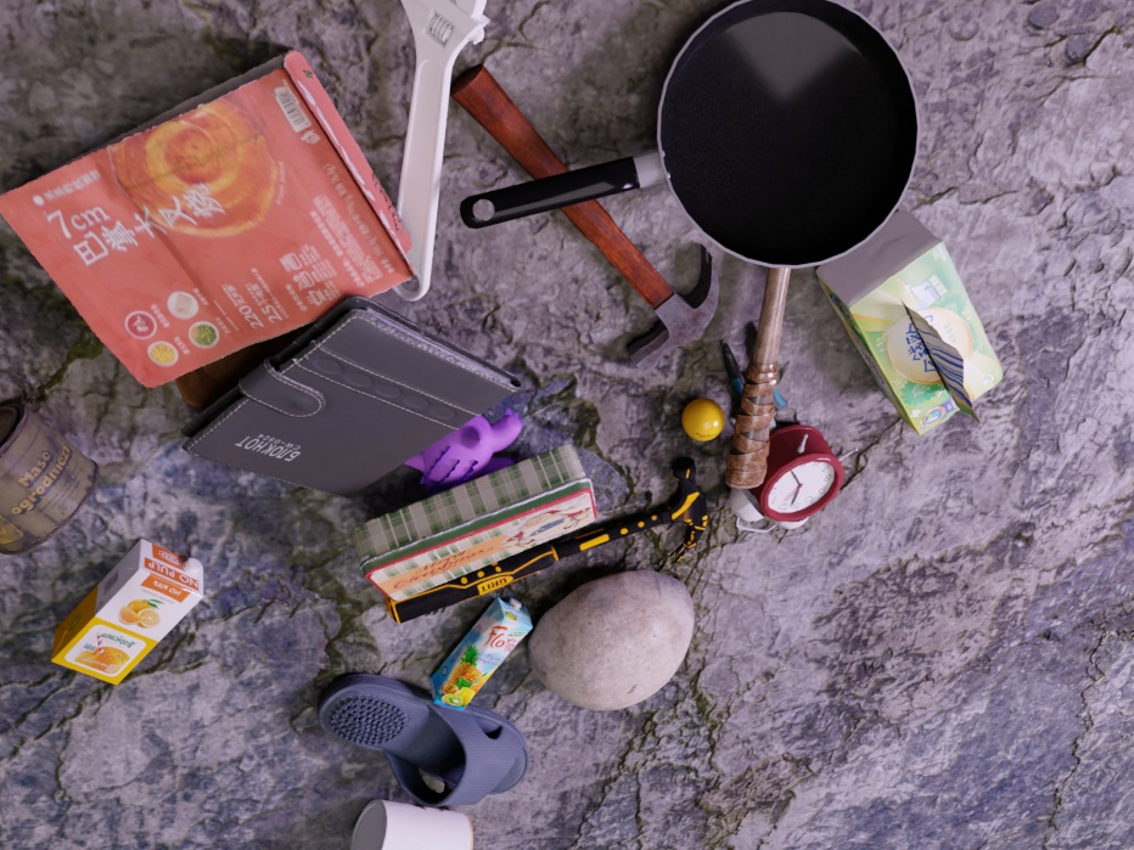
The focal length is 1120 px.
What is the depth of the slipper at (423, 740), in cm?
113.7
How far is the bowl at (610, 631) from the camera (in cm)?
113.7
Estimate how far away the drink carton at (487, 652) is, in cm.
110.9
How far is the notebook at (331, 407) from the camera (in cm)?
86.2
